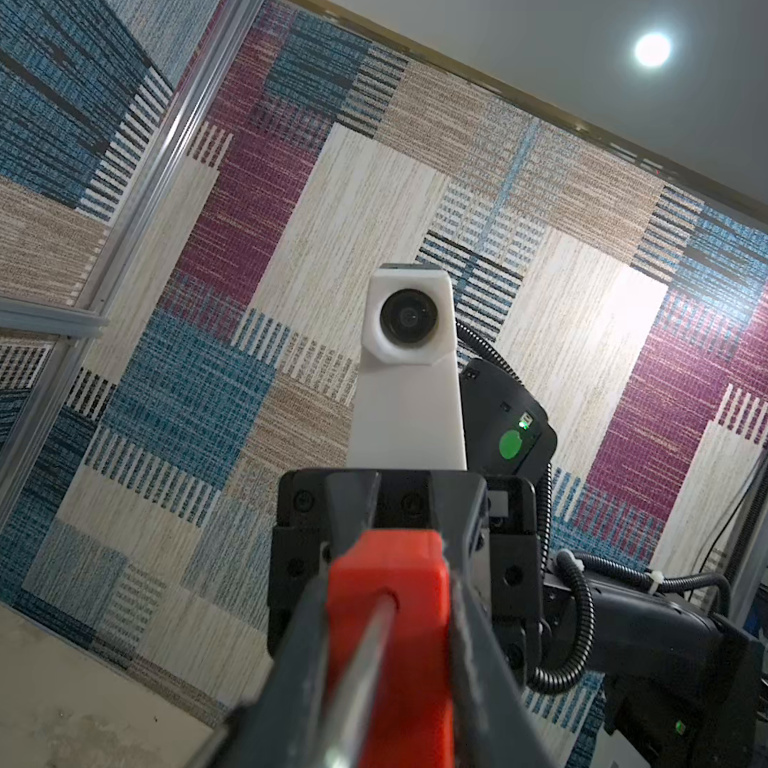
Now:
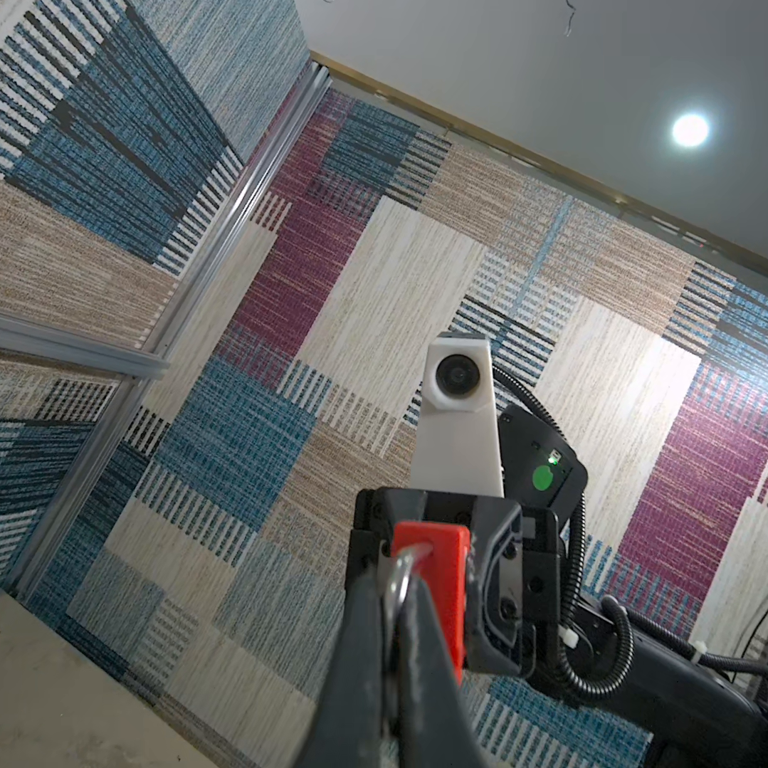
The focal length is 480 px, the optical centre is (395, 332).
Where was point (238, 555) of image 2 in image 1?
[202, 515]
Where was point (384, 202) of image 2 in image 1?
[337, 130]
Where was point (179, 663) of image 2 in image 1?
[149, 626]
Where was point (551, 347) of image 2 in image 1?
[518, 282]
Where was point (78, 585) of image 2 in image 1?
[32, 559]
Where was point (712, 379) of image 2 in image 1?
[678, 306]
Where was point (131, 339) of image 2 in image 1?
[60, 296]
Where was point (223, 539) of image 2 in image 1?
[185, 500]
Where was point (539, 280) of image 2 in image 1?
[505, 212]
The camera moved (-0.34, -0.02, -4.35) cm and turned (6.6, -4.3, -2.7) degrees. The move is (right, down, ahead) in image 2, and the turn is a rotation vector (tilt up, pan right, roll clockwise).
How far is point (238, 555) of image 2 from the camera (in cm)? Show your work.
Match in image 1: (202, 515)
Lens distortion: small, but non-square pixels can throw off triangulation
Depth ≈ 75.2 cm
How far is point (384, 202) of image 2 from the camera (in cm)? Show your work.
Match in image 1: (337, 130)
Lens distortion: small, but non-square pixels can throw off triangulation
Depth ≈ 82.7 cm
